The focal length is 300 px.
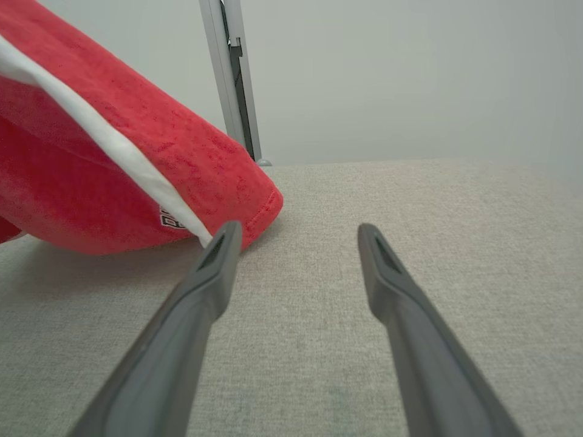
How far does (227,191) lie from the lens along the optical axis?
0.701ft

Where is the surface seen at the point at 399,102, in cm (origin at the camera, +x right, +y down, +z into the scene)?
(23.2, -25.0, 62.7)

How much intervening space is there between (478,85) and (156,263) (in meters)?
0.687

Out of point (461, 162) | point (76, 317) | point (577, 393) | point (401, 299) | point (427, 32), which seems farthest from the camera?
point (427, 32)

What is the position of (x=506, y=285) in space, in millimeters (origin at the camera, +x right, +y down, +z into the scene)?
(150, 47, 199)

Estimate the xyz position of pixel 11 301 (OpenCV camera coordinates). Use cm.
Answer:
(-21.3, 6.3, 22.6)

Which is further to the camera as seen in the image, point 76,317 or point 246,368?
point 76,317

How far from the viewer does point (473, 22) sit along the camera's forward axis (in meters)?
0.537

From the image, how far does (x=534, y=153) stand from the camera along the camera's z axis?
66.2cm

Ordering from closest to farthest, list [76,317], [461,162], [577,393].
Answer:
[577,393], [76,317], [461,162]

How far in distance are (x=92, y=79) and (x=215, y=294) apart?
0.146 metres

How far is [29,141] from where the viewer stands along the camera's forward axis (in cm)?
17.4

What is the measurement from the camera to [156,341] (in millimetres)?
66

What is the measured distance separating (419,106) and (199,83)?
0.475 meters

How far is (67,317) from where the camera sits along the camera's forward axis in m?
0.209

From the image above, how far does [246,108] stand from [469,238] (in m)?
0.554

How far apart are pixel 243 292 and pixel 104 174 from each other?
119 mm

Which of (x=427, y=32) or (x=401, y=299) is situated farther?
(x=427, y=32)

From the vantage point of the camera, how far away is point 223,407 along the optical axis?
155 millimetres

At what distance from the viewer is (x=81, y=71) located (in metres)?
0.153

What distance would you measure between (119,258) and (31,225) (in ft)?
0.234

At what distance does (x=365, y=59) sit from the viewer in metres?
0.586
